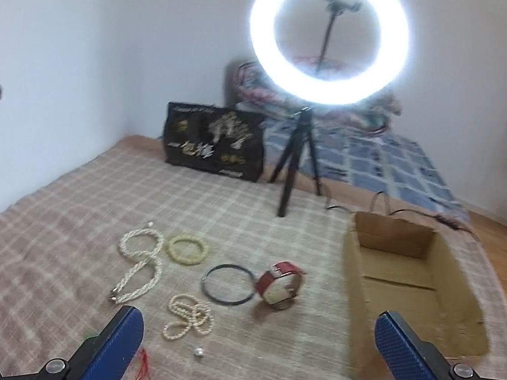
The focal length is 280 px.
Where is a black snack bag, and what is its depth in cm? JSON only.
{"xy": [210, 138], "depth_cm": 58.8}
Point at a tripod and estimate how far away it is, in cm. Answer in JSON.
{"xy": [301, 134], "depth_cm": 49.6}
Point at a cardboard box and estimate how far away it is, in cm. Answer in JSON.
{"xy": [400, 266], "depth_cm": 41.7}
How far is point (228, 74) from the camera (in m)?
1.183
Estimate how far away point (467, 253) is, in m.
0.479
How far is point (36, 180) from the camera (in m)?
0.467
